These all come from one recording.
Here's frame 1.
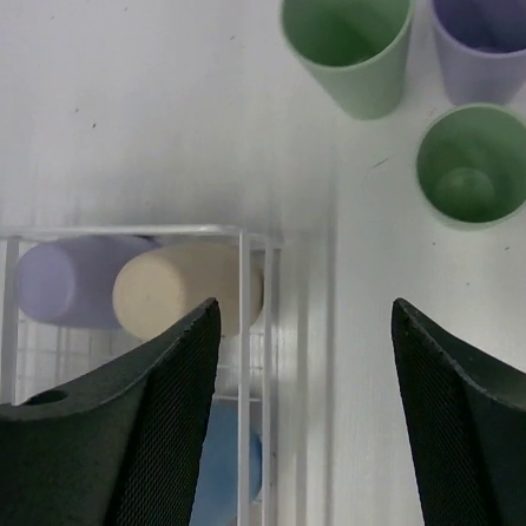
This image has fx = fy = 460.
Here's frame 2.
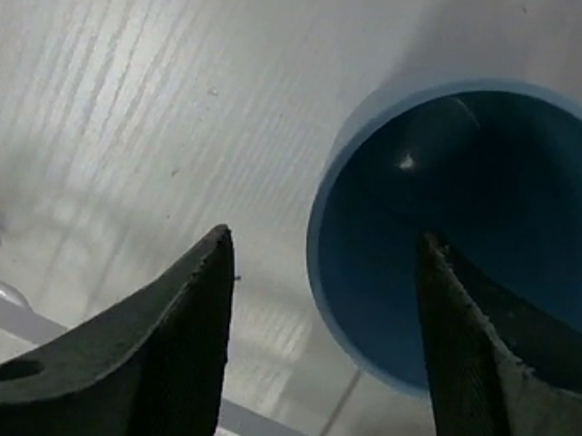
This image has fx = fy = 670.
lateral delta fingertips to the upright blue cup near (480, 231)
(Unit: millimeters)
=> Right 55 mm.
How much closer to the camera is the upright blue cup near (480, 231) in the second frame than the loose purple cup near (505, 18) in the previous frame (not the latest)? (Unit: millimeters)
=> 110 mm.
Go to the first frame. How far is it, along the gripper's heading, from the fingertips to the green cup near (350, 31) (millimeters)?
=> 295 mm.
